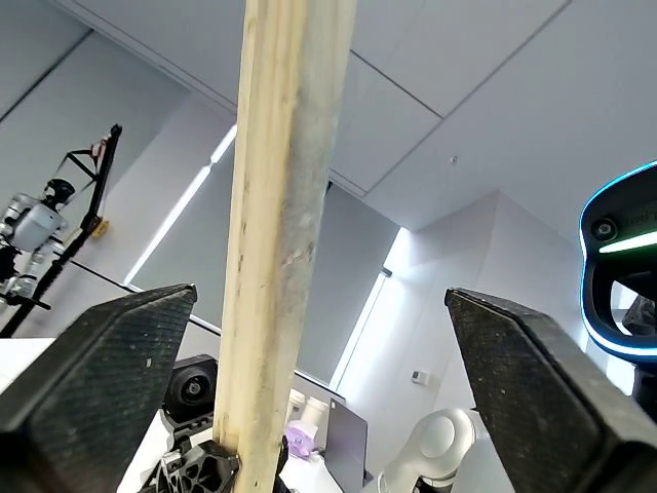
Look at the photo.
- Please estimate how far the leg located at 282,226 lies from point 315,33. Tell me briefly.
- The distance from the leg located at 282,226 to point 315,33 is 4.5 cm.
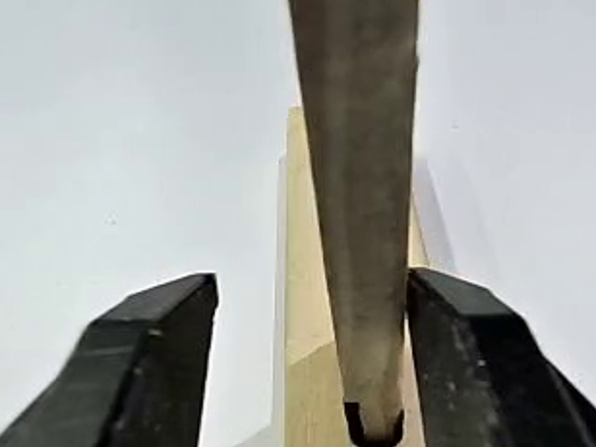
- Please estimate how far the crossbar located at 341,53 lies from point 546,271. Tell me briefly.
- The distance from the crossbar located at 341,53 to point 546,271 is 13.5 cm.
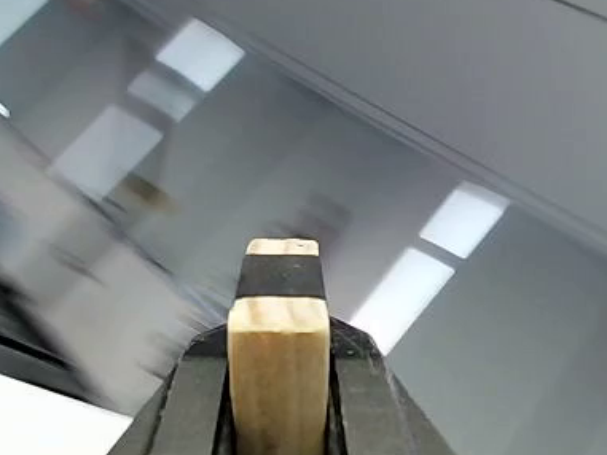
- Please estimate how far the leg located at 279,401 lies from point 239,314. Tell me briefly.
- The distance from the leg located at 279,401 to point 239,314 is 1.3 cm.
